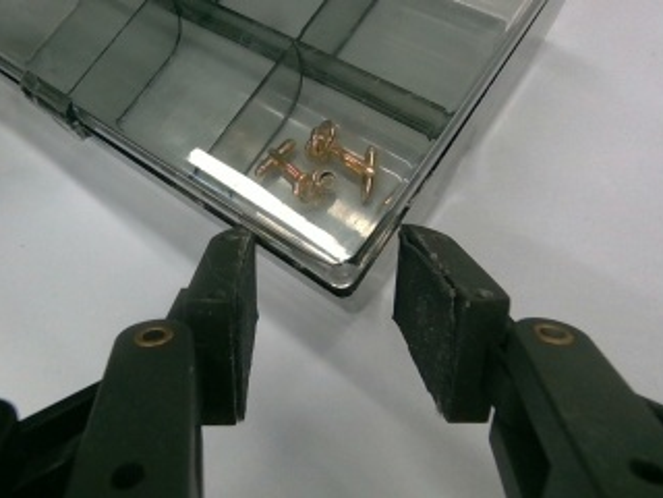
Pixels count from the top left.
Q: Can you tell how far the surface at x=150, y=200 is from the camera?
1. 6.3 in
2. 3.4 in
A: 1. 6.3 in
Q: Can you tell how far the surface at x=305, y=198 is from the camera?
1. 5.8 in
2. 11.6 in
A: 1. 5.8 in
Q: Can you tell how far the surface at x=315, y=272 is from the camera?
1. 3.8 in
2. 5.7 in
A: 1. 3.8 in
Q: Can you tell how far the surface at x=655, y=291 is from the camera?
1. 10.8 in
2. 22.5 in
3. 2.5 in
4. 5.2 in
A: 4. 5.2 in
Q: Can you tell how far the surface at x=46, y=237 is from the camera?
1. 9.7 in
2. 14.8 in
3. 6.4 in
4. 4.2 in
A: 3. 6.4 in
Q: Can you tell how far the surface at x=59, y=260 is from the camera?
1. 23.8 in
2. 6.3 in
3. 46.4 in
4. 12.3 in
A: 2. 6.3 in
